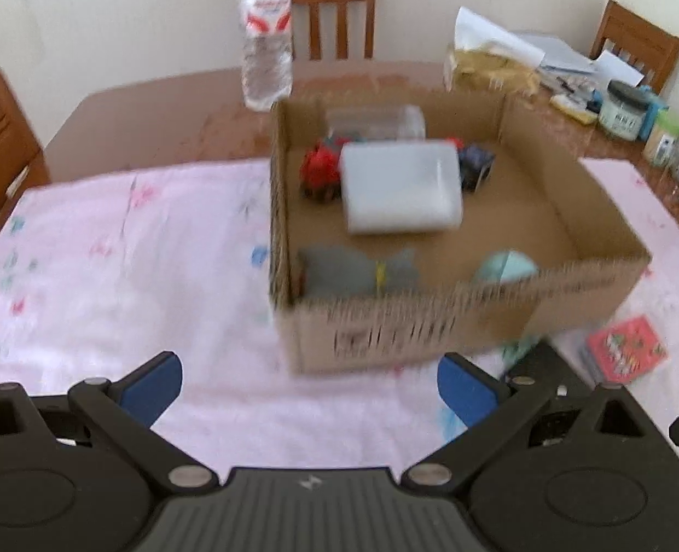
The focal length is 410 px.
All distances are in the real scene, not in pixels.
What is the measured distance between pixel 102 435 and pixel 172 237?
0.907 feet

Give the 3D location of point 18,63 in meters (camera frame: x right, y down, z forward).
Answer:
(-1.078, -0.718, 0.921)

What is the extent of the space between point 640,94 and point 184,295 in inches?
25.44

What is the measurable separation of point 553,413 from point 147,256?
0.307m

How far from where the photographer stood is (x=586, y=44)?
1.190 meters

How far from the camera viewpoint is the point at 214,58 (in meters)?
1.106

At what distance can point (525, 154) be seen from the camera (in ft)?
1.209

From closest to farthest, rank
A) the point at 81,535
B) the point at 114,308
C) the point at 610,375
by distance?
the point at 81,535
the point at 610,375
the point at 114,308

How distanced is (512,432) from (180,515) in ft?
0.207

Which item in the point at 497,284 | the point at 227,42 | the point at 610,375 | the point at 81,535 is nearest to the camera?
the point at 81,535

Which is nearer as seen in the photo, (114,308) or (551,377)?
(551,377)

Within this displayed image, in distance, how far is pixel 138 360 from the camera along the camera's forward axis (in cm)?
24.5

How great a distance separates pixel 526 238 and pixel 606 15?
140.0cm

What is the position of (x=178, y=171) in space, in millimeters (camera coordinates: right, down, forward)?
(-162, -105, 380)

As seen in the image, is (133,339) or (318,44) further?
(318,44)

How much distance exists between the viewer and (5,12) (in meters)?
0.768

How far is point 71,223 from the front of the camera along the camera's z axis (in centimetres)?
33.1

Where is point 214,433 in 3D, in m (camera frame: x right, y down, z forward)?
(-0.072, 0.094, 0.221)

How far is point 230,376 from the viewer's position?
0.807 ft

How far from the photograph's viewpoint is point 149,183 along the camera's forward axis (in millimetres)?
367

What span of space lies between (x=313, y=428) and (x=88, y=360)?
0.532 ft

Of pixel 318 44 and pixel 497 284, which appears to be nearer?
pixel 497 284

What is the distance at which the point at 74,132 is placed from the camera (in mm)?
462
